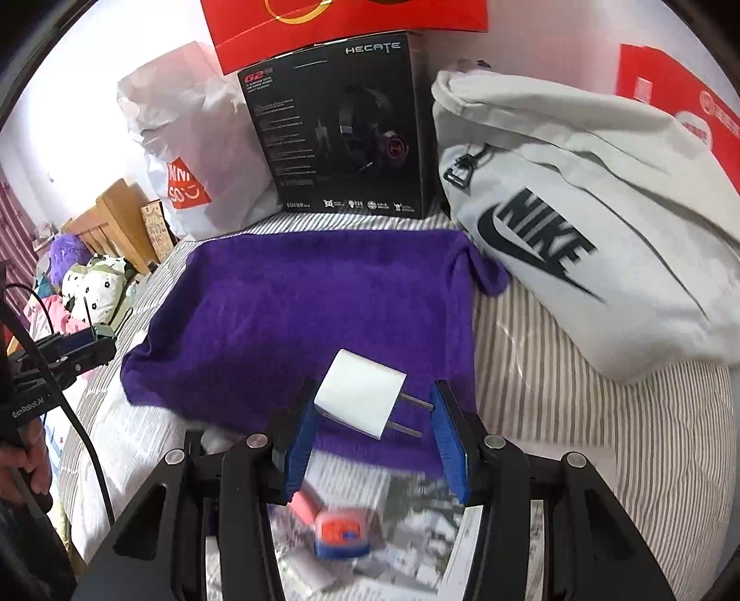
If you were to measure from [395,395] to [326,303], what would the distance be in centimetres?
18.4

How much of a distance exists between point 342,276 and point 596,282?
232 mm

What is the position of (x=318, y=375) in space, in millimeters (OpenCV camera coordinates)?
(-46, 49, 226)

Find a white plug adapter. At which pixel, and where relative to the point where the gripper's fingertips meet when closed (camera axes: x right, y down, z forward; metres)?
(359, 398), offset (-0.007, -0.007, -0.030)

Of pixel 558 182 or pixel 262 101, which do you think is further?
pixel 262 101

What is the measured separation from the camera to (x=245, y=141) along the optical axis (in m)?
0.296

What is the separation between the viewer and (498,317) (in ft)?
0.792

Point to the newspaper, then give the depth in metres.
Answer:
(461,553), 0.132 metres

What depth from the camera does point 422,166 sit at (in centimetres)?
28.2

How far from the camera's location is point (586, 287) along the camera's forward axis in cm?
16.6

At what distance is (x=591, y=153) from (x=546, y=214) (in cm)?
6.9

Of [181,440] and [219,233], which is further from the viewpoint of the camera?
[219,233]

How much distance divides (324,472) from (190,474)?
14.3cm

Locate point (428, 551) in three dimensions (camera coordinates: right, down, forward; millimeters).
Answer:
(35, 156, 138)

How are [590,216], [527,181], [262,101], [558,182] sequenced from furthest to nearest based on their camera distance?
[262,101] → [527,181] → [558,182] → [590,216]

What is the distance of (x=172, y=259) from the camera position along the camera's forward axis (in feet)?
1.294

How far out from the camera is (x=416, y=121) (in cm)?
23.8

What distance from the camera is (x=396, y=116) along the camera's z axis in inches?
9.43

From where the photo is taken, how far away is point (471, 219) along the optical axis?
10.39 inches
